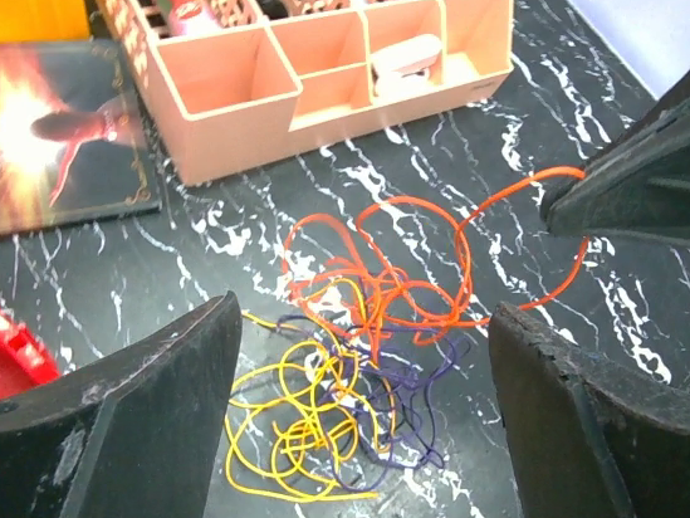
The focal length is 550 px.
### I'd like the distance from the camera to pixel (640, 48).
0.658 meters

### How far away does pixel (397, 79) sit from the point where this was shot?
0.465 meters

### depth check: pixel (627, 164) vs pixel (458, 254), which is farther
Pixel (458, 254)

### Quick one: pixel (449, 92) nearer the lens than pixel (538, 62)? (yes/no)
Yes

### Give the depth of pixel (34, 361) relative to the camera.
0.279 meters

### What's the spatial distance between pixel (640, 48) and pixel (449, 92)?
0.342 meters

